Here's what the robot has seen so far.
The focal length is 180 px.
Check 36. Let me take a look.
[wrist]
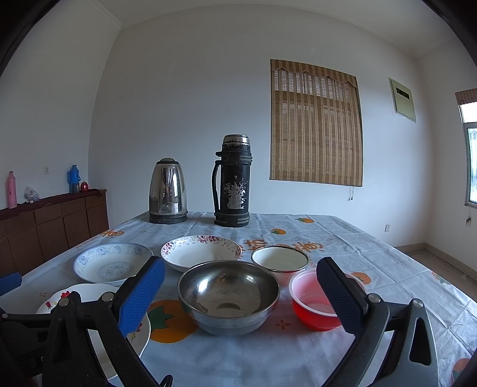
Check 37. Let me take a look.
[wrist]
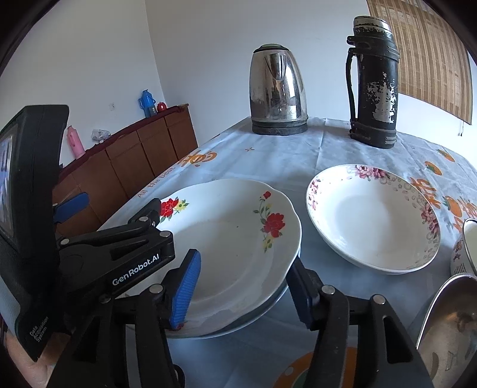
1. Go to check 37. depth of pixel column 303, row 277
0.3 feet.
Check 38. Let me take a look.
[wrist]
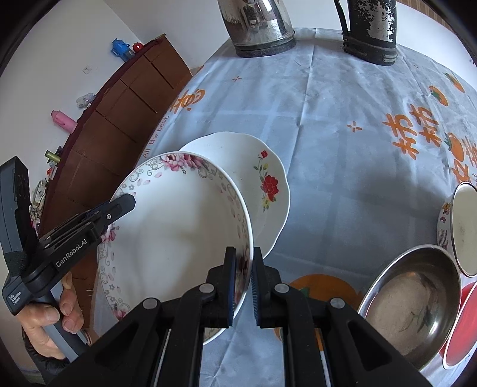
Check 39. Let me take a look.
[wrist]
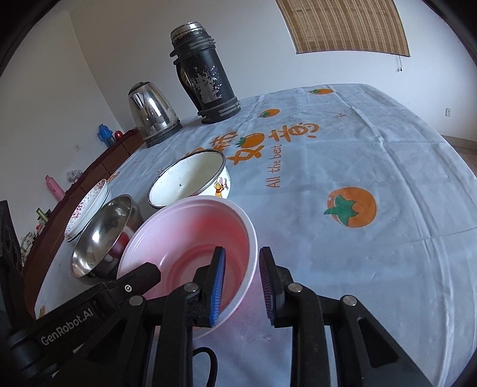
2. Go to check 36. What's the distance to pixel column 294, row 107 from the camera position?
5.9 feet.
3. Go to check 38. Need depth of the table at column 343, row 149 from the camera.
0.6 feet.
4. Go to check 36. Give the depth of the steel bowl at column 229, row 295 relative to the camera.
0.8 feet.
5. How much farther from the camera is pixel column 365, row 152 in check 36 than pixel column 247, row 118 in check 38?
5.1 feet.
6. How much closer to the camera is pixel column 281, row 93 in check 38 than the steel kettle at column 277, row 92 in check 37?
0.5 feet.
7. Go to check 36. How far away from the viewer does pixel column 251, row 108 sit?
5.8 feet.
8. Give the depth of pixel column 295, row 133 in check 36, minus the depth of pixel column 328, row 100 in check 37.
1.7 feet.
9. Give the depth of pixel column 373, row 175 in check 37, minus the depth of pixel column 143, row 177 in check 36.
-5.7 feet.
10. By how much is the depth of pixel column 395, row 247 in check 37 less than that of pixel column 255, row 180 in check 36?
5.9 feet.
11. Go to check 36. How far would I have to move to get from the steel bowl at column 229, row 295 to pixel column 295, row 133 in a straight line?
6.4 feet.
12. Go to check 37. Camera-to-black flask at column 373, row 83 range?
0.9 feet.
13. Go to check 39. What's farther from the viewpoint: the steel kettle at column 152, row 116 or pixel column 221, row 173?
The steel kettle at column 152, row 116.
